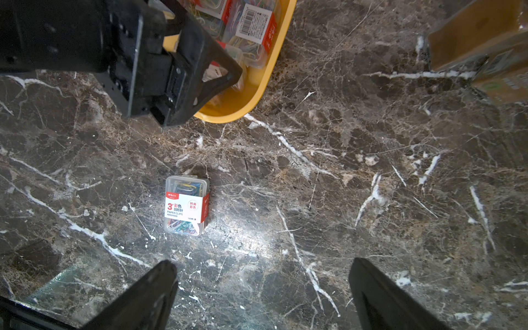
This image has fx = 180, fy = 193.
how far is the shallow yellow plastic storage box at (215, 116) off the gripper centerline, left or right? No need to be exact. Left 5 centimetres.
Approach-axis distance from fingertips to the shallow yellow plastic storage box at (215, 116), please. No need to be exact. 12 centimetres.
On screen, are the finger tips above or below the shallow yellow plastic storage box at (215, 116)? Below.
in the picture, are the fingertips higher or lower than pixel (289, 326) Higher.
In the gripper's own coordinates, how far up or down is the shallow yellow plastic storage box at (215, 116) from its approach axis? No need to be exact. Up 5 centimetres.
